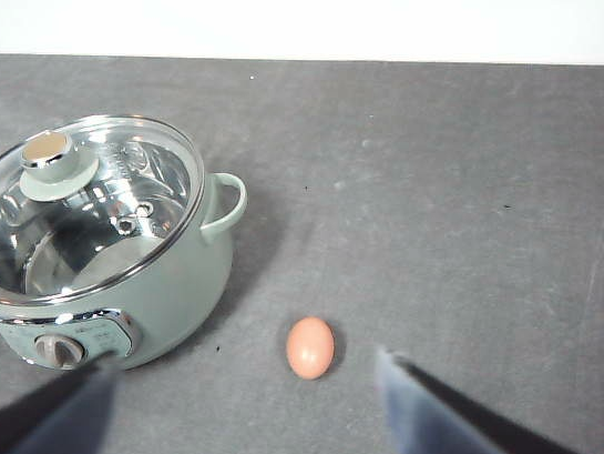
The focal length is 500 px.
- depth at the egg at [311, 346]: 0.438 metres.
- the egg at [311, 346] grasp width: 0.044 metres.
